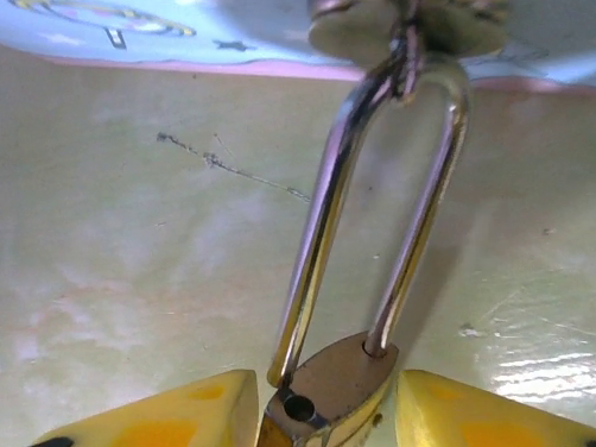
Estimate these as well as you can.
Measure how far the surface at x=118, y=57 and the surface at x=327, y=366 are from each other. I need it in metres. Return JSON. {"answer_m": 0.072}
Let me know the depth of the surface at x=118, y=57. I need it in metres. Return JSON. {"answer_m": 0.091}
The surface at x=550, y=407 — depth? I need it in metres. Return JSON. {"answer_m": 0.097}
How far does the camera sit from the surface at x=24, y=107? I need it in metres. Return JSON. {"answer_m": 0.109}
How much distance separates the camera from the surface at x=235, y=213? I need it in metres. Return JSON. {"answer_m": 0.104}
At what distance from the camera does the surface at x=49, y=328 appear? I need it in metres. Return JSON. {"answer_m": 0.114}
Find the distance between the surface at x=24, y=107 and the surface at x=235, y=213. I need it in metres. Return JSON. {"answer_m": 0.055}
